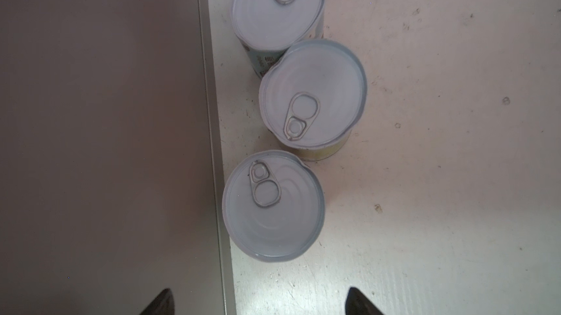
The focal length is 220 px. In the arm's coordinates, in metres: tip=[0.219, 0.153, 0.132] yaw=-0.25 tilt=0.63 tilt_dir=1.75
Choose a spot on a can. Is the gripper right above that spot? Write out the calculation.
Can: pixel (272, 22)
Where the gripper would land: (278, 262)
Offset right in the picture ≈ -0.003 m
Offset up in the picture ≈ 0.168 m
Picture right, in the arm's axes = (cos(yaw), sin(yaw)) = (cos(-0.25), sin(-0.25)) = (0.969, -0.247)
Picture up, in the arm's axes = (-sin(yaw), cos(yaw)) = (0.247, 0.969)
Move = offset right × picture right + offset up × picture up = -0.003 × (0.969, -0.247) + 0.168 × (0.247, 0.969) = (0.039, 0.164) m
Goal = tip + move = (0.219, 0.153) + (0.039, 0.164) = (0.258, 0.317) m
Length of the move = √(0.039² + 0.164²) = 0.169 m
Lined up (within 0.02 m)? 0.169 ≥ 0.02, so no
